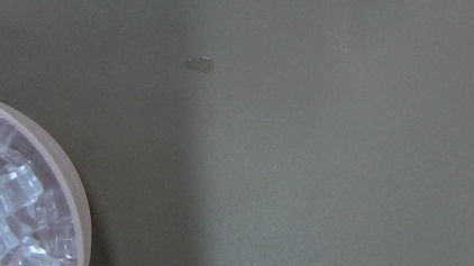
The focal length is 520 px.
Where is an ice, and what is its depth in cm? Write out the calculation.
Location: (18, 187)
Edges: (0, 196), (36, 178)
Apparent size = sqrt((36 - 0)^2 + (196 - 178)^2) = 40 px
Real size ≈ 2.5 cm
Distance from the camera = focal length * real size / apparent size = 520 * 2.5 / 40 = 32.5 cm
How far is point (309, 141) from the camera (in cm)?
38.9
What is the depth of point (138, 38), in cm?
38.5
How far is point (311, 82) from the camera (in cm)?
38.8
